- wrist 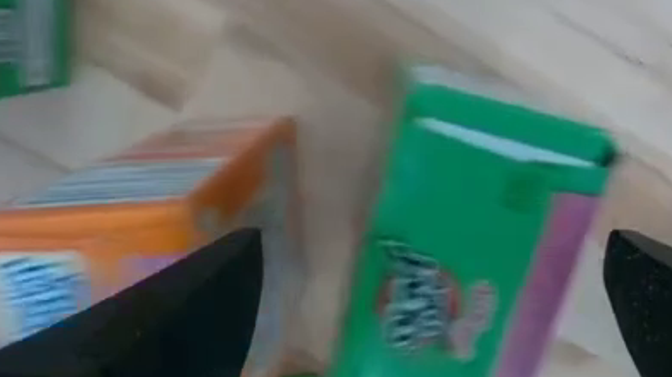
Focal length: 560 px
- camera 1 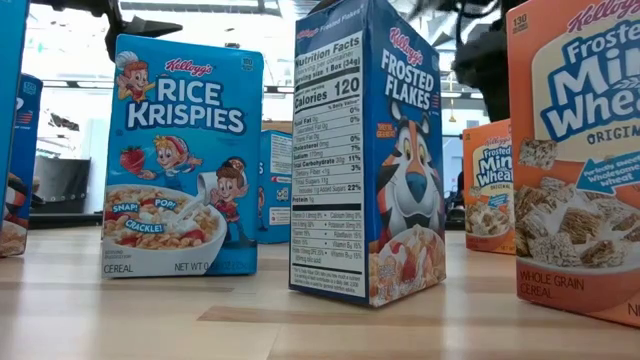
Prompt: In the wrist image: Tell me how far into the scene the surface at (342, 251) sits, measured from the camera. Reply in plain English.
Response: The camera sees the surface at (342, 251) at a depth of 0.235m.

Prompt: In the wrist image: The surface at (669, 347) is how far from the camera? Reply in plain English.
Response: The camera's distance to the surface at (669, 347) comes out to 0.082m.

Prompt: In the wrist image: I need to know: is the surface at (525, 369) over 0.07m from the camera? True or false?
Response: True

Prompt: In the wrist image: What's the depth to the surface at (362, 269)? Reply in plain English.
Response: Relative to the camera, the surface at (362, 269) sits at a depth of 0.109m.

